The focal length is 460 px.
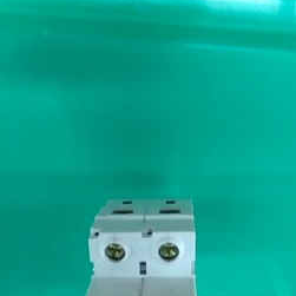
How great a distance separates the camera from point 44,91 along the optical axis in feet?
0.705

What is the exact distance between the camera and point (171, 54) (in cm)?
20.8

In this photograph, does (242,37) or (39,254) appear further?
(39,254)

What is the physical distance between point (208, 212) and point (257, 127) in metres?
0.051

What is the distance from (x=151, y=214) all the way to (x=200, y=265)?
89 millimetres

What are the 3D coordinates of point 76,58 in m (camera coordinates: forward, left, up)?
(0.210, 0.032, 0.040)

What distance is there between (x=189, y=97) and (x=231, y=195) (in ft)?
0.182

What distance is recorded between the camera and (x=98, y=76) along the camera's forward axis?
212 millimetres

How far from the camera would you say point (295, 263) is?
0.795 feet

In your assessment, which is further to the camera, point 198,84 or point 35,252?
point 35,252

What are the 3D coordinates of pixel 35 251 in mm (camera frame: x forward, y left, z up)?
(243, 59, -55)

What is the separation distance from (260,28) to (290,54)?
34 millimetres

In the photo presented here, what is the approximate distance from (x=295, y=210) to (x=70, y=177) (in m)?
0.116

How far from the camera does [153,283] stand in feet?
0.494

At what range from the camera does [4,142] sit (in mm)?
223

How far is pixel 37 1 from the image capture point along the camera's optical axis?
0.177 meters

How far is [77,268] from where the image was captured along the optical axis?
0.246 metres

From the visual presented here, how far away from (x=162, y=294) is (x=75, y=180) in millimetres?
98

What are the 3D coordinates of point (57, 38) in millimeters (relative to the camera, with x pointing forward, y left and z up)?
(207, 40, 49)

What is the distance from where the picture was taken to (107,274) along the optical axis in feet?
0.509

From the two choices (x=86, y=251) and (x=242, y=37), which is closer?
(x=242, y=37)
